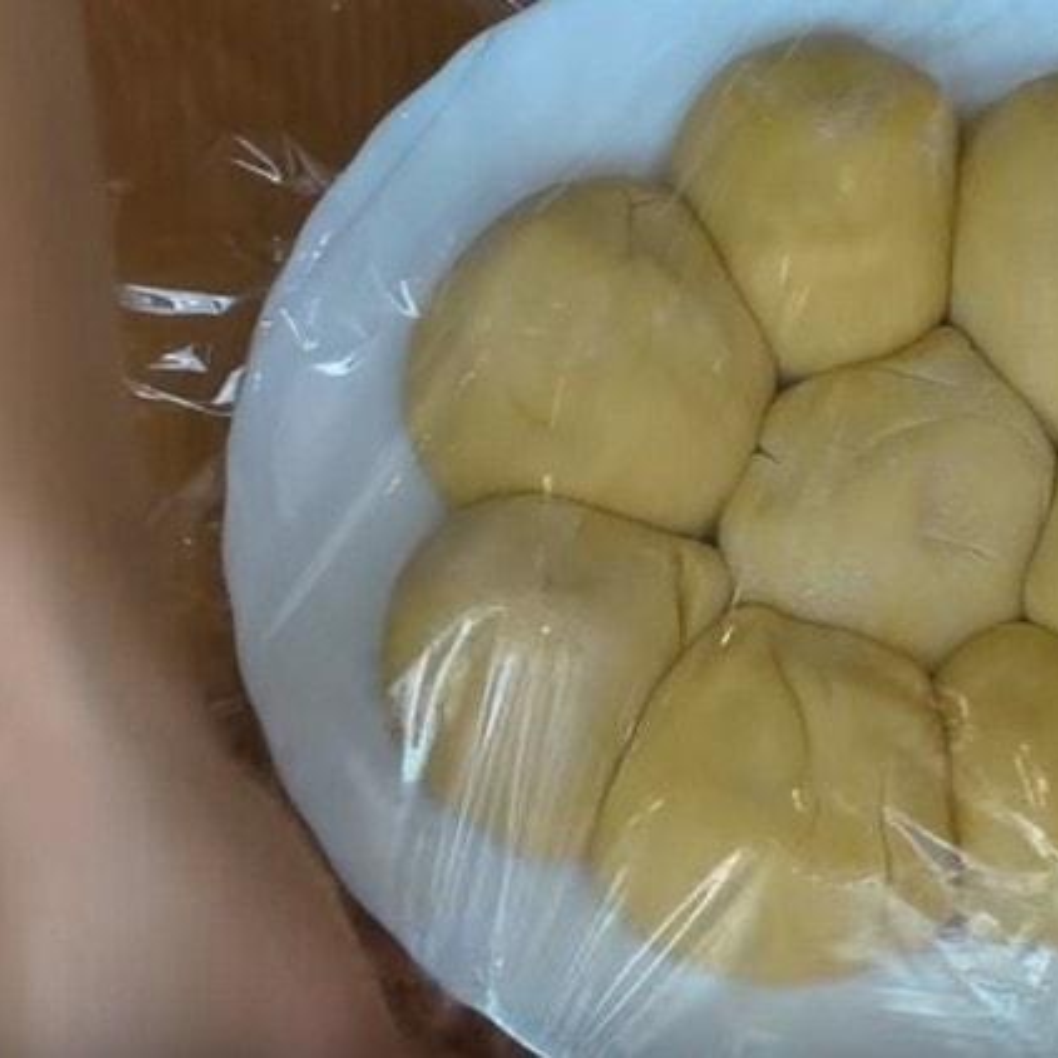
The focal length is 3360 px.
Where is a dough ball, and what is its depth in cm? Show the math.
Pixel: (780, 803)
Endpoints: (715, 968), (846, 633)
Span in pixels = sqrt((846 - 715)**2 + (968 - 633)**2) = 360 px
Actual span ~ 6.9 cm
Distance from the camera = focal length * actual span / span in pixels = 3360 * 6.9 / 360 = 64.4 cm
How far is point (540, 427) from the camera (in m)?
0.66
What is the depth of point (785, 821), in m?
0.64
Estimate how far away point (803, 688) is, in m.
0.65
